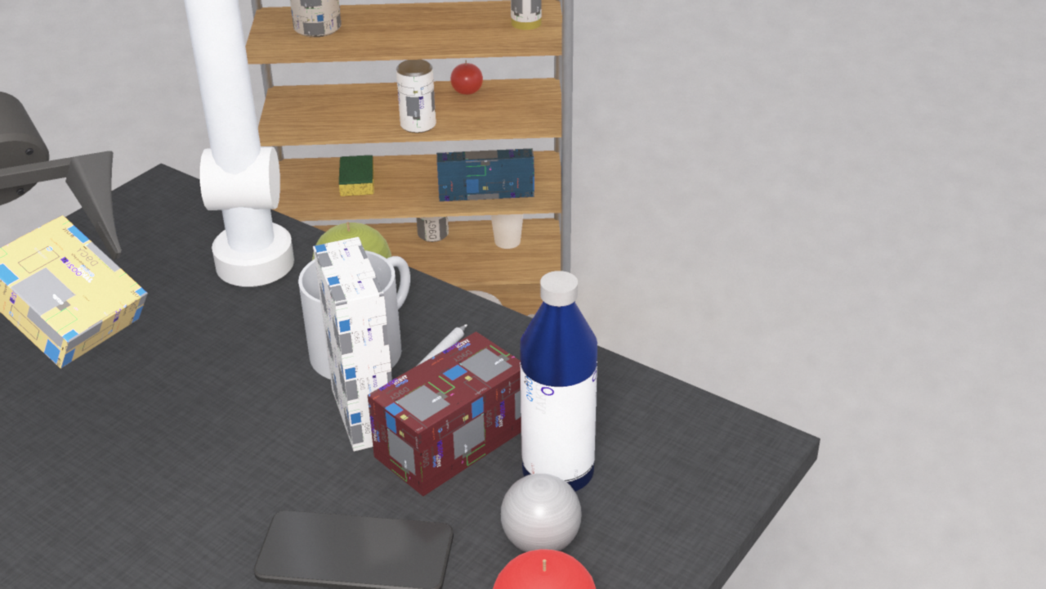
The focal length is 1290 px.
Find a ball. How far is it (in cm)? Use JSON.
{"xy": [541, 513], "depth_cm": 102.9}
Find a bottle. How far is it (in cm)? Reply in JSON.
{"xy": [559, 386], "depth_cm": 105.2}
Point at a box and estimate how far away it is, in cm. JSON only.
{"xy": [446, 412], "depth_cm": 110.0}
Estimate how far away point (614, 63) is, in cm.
371.3
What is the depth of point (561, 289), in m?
1.021
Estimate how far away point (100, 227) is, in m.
0.820
